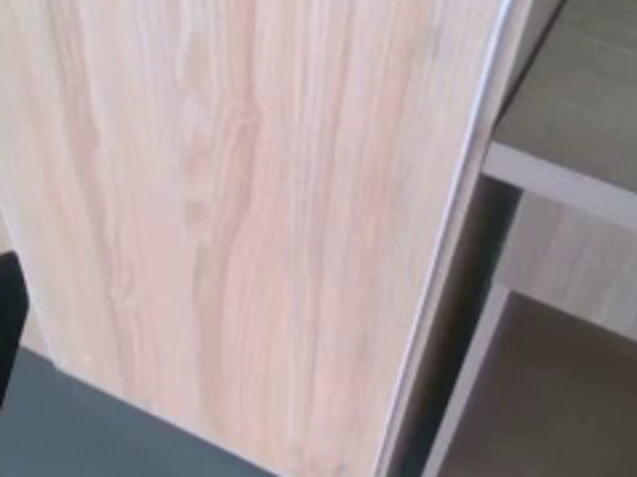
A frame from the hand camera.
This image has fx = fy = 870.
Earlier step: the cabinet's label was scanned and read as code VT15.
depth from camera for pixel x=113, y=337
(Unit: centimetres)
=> I'd say 98.1 centimeters.
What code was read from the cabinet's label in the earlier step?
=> VT15
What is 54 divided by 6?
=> 54 divided by 6 is 9.
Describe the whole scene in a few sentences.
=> A large, light wooden panel fills most of the view, tilted at an angle. To its right are open shelf compartments in duller tones, and a dark grey surface shows at the bottom left. A black object pokes in from the left edge.
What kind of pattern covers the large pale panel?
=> A wood grain pattern
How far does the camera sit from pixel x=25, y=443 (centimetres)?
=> Roughly 116.4 centimeters from the viewpoint.
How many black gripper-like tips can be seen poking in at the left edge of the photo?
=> There is one black tip at the left edge.
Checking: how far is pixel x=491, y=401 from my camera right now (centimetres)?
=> It's roughly 109.2 centimeters from the lens.
